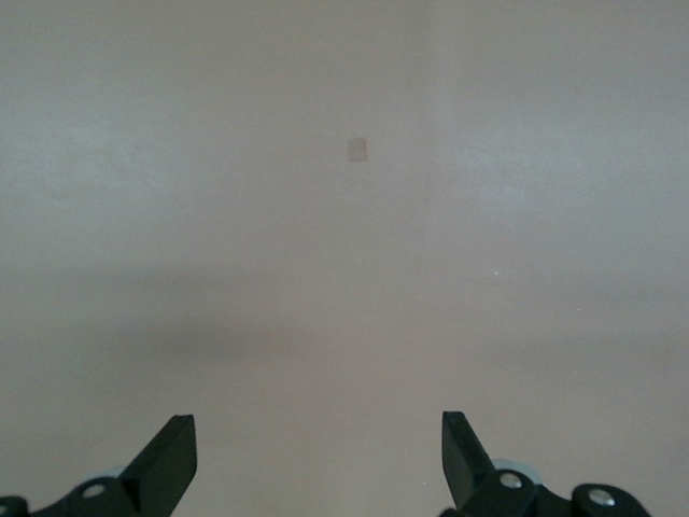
Which one is farther, camera-wise: the point at <473, 444> or the point at <514, 57>? The point at <514, 57>, I'd say.
Depth estimate for the point at <504, 439>, please. Measure in centimetres. A rough figure will do. Its depth is about 59 cm.
Please give distance of the point at <135, 373> from the point at <107, 61>. Measure in centimetres. A rough figure will do. 40 cm
Based on this photo, what's the distance between the point at <537, 40> and the point at <473, 444>? Measure in centimetres. A rough figure will do. It comes to 56 cm.
Distance between the point at <504, 439> and the point at <514, 57> please
Measure in centimetres. A rough figure will do. Roughly 51 cm in a straight line.
